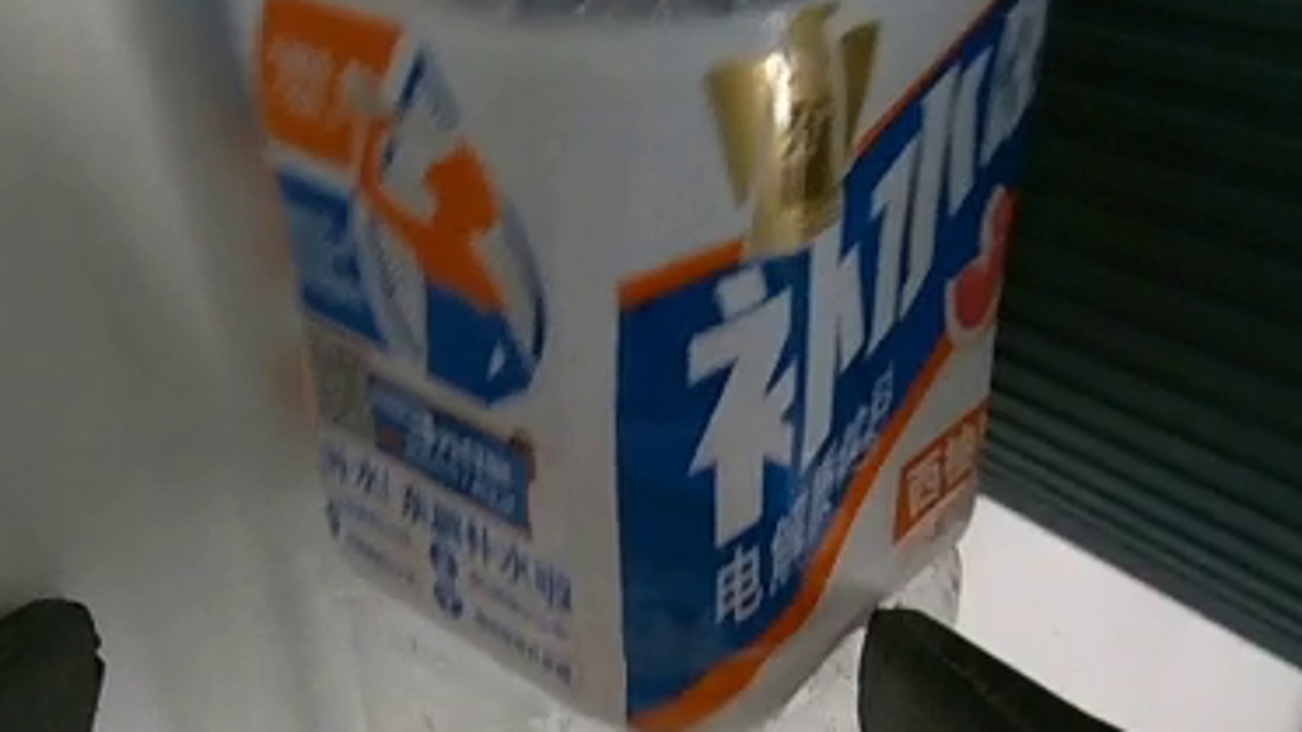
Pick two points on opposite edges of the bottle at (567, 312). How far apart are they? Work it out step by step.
Physical size ≈ 7.0 cm
Endpoints: (300, 277), (987, 367)
Size in the image = √((987 − 300)² + (367 − 277)²) = 693 px
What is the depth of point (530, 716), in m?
0.139
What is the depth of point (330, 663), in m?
0.183
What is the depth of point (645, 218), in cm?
10.5
